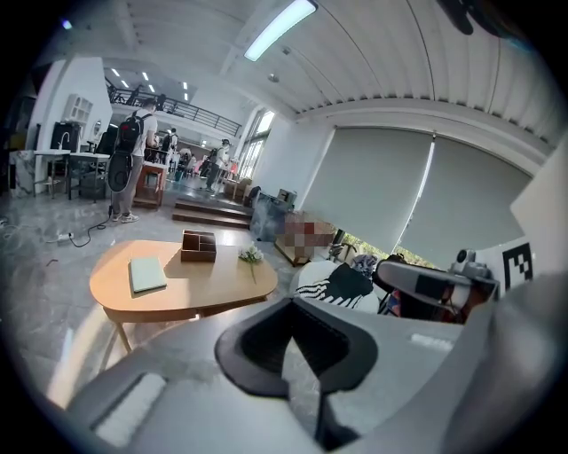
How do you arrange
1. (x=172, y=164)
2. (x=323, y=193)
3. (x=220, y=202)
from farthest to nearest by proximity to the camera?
(x=172, y=164), (x=220, y=202), (x=323, y=193)

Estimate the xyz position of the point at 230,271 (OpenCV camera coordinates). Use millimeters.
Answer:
(-317, 242, 694)

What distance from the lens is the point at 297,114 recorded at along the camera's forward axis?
2541 mm

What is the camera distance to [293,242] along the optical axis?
2.31 m

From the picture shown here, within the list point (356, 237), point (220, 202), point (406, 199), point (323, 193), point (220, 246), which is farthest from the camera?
point (220, 202)

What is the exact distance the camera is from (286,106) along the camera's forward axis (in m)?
2.35

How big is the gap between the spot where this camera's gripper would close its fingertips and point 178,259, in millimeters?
769

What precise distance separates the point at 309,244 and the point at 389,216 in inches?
46.72

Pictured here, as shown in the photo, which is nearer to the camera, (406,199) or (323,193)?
(406,199)

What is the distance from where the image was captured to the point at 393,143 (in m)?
1.40

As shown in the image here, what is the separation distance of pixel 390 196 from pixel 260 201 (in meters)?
2.04

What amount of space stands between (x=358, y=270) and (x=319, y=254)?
0.63m

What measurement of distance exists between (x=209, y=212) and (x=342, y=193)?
241.1cm

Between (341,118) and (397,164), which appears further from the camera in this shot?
(341,118)

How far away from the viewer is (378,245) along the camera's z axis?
154.8cm

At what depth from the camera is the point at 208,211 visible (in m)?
2.35

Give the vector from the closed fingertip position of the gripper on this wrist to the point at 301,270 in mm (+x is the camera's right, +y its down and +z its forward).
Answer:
(143, 399, 1273)

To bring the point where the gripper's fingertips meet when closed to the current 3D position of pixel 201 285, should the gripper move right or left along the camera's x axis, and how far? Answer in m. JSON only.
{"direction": "left", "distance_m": 0.395}

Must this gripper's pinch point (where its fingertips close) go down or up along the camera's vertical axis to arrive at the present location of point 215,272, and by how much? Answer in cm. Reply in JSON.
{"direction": "down", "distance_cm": 17.9}

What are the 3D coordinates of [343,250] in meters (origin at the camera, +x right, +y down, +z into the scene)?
(0.745, 0.294, 1.695)

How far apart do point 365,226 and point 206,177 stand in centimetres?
417.1

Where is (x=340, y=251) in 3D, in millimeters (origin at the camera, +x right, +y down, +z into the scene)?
(715, 308, 1713)

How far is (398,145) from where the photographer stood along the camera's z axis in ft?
4.42

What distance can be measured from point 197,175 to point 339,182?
4766 millimetres

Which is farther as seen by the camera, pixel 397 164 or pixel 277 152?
pixel 277 152

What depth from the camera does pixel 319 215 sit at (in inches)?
87.51

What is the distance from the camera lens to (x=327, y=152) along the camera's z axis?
7.195ft
